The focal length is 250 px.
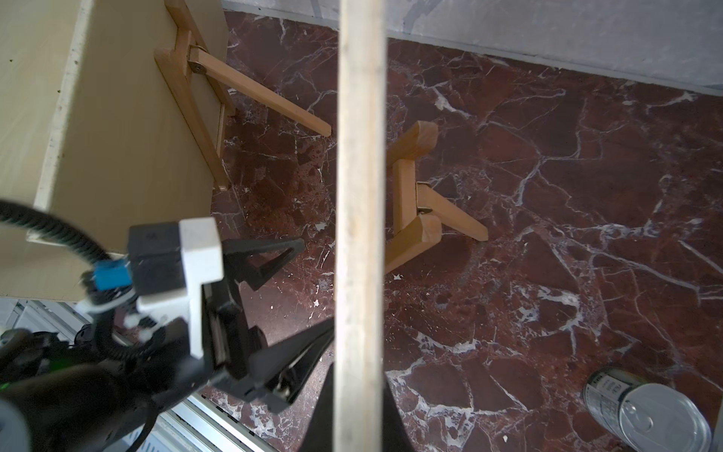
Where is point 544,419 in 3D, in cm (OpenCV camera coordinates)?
(25.6, 24.0, 33.9)

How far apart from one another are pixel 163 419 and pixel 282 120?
0.561 metres

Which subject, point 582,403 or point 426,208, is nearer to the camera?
point 426,208

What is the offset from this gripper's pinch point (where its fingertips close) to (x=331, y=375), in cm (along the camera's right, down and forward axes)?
(-0.8, -0.7, -1.5)

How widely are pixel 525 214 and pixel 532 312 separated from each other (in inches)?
5.27

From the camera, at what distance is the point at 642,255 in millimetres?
346

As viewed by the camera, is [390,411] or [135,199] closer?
[390,411]

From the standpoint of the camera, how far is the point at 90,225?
0.648ft

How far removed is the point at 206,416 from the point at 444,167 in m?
0.575

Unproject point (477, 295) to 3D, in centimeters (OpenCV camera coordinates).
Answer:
(18.7, 9.6, 38.2)

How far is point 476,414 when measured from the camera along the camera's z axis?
35.6 centimetres

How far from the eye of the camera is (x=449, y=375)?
14.66 inches

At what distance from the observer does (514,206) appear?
1.286ft

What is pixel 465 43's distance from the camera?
1.501 feet

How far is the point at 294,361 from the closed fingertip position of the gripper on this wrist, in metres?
0.112

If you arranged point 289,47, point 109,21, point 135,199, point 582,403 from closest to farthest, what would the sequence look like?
point 109,21 → point 135,199 → point 582,403 → point 289,47

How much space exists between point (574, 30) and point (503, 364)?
479 millimetres

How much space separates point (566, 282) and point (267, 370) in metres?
0.407

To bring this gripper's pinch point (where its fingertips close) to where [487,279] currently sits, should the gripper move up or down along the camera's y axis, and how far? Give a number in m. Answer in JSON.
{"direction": "down", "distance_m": 0.023}

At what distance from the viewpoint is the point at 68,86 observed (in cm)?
17.5

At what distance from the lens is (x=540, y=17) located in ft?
1.281

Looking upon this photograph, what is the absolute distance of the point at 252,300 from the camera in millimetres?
460

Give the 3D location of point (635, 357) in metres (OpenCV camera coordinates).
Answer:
(0.367, 0.158, 0.330)

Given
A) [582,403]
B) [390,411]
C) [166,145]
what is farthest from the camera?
[582,403]

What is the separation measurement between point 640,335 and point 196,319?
514 mm

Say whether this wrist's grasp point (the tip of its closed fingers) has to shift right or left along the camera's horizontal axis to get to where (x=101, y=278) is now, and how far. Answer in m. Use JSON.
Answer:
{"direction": "left", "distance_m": 0.145}
